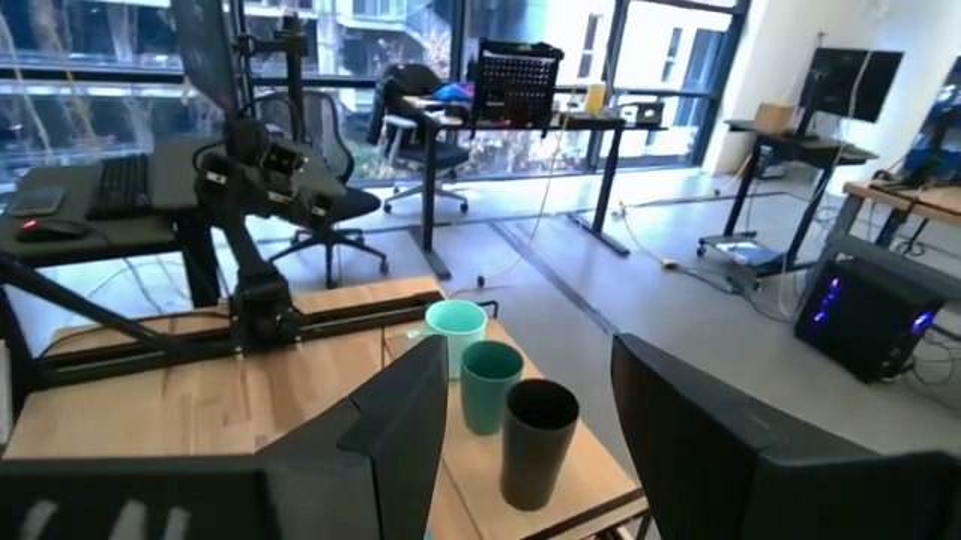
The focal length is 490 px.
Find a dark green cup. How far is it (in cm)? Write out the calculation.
Pixel: (488, 365)
Edges: (485, 433), (494, 341)
Span in pixels = sqrt((494 - 485)**2 + (433 - 341)**2) = 92 px
True span ~ 11.5 cm
Distance = focal length * true span / span in pixels = 490 * 11.5 / 92 = 61.2 cm
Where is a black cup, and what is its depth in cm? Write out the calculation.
Pixel: (542, 411)
Edges: (524, 508), (548, 380)
Span in pixels = sqrt((548 - 524)**2 + (508 - 380)**2) = 130 px
True span ~ 14.7 cm
Distance = focal length * true span / span in pixels = 490 * 14.7 / 130 = 55.4 cm
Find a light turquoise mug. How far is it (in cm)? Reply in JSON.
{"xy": [455, 317], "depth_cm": 72.5}
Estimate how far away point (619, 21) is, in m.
4.431
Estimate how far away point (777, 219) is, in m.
4.432
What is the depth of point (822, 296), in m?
2.757
